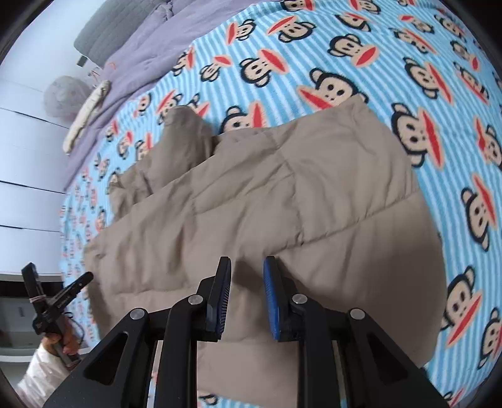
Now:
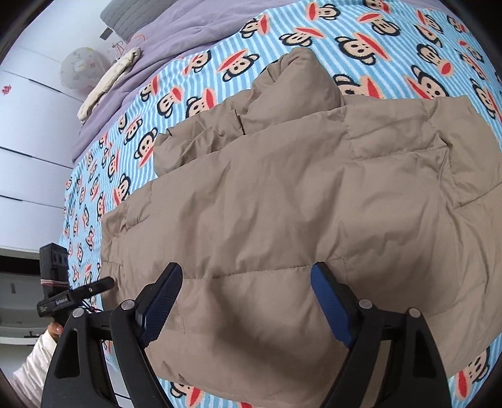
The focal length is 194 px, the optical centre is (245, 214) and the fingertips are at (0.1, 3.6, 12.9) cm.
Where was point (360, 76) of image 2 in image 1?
[250, 103]
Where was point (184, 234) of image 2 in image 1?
[121, 268]
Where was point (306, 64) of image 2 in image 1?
[168, 130]
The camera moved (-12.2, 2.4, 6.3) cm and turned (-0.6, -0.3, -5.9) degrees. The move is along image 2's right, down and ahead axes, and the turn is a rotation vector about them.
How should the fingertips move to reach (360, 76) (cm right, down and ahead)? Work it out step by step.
In image 1: (250, 103)
Lens distortion: too large to triangulate
Estimated depth: about 16.3 cm
Right of the camera: about 14.4 cm
Down from the camera: about -17.3 cm
Offset = (right, down, depth) - fingertips = (14.4, -17.3, 16.3) - (0.1, 3.6, 12.9) = (14.3, -20.9, 3.4) cm
Between the fingers? no
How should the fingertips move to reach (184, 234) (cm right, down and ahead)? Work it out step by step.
In image 1: (121, 268)
Lens distortion: too large to triangulate
Estimated depth: about 15.1 cm
Right of the camera: about -4.9 cm
Down from the camera: about 1.6 cm
Offset = (right, down, depth) - fingertips = (-4.9, 1.6, 15.1) - (0.1, 3.6, 12.9) = (-5.0, -2.0, 2.2) cm
Between the fingers? no
